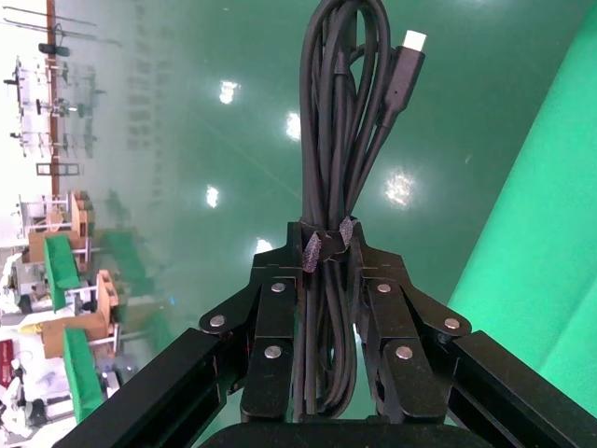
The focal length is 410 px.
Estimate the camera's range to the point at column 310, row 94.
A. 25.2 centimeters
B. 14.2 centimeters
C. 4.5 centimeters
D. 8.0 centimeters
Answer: B
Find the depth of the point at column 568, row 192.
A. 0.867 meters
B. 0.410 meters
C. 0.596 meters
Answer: B
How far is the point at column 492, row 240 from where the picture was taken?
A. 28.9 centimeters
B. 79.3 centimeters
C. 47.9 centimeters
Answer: C
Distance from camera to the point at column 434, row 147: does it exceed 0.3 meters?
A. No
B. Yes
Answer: B
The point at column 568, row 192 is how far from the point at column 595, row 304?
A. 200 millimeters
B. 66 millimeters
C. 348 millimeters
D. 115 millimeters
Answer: D
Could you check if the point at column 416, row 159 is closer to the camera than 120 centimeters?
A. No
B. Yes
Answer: B
